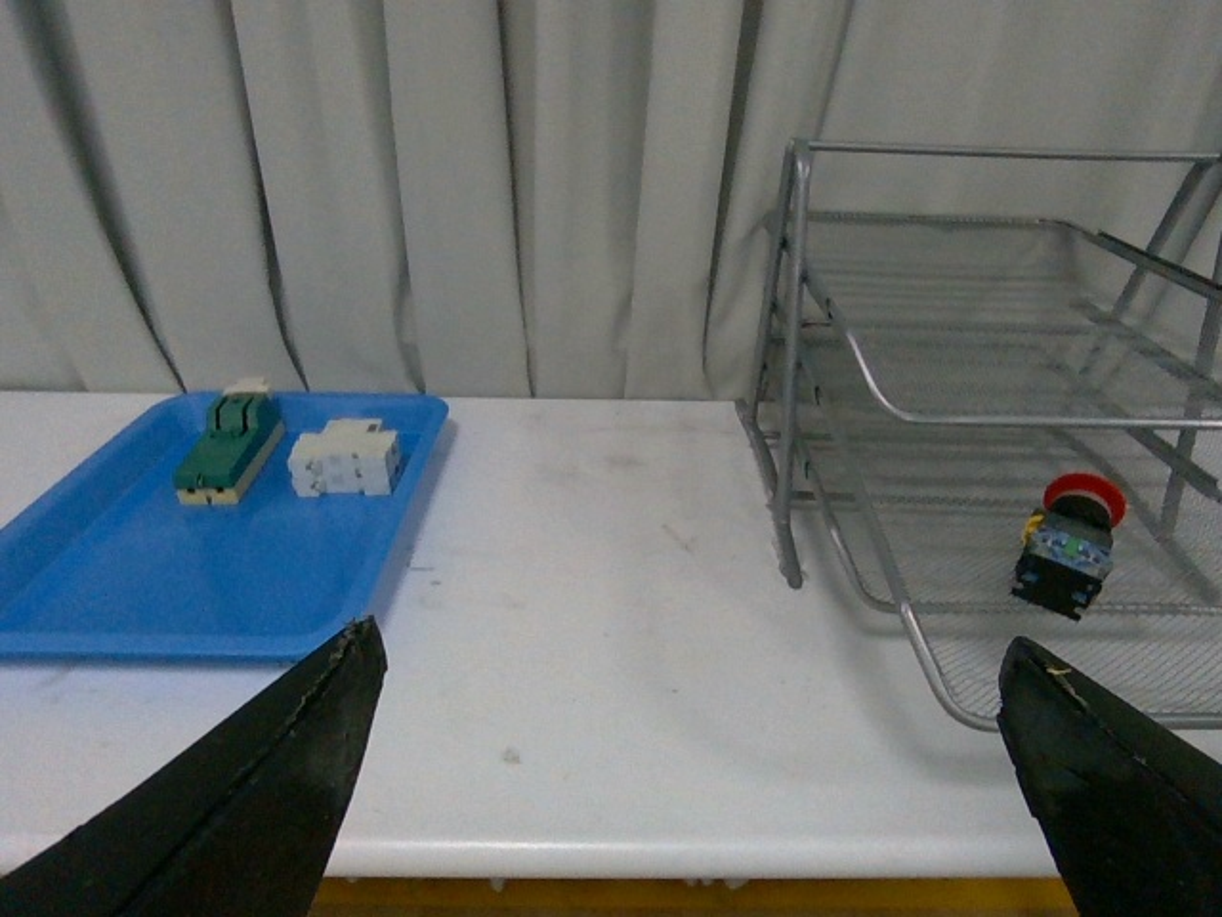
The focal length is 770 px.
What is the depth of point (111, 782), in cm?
38.1
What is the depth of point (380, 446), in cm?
60.8
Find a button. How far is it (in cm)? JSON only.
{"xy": [1072, 543], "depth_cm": 36.3}
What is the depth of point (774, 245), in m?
0.639
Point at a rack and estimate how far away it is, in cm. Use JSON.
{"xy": [791, 384], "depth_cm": 53.8}
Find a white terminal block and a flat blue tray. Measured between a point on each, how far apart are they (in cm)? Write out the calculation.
White terminal block: at (344, 459), depth ≈ 60.0 cm
Flat blue tray: at (115, 575), depth ≈ 52.5 cm
Gap in the image plane ≈ 15.8 cm
Depth gap = 60.0 - 52.5 = 7.5 cm
Straight-line distance = sqrt(gap in the image plane^2 + depth gap^2) = sqrt(15.8^2 + 7.5^2) = 17.5 cm
